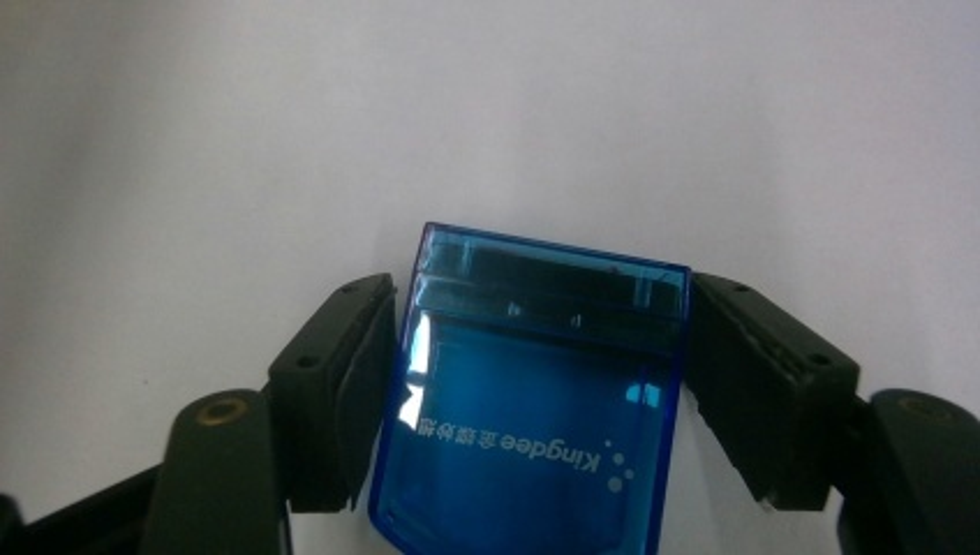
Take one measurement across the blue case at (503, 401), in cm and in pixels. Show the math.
Actual size ≈ 4.8 cm
Edge pixels: (394, 383), (672, 430)
Size in pixels = √((672 - 394)² + (430 - 383)²) = 282 px
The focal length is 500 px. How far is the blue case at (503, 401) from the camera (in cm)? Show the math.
Distance = focal length · actual size / size in pixels = 500 · 4.8 / 282 = 8.5 cm
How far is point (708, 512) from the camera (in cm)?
10.3
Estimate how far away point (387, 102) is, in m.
0.13
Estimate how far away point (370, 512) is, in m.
0.08
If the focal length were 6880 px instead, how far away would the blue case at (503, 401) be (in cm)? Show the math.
Distance = focal length · actual size / size in pixels = 6880 · 4.8 / 282 = 117.1 cm
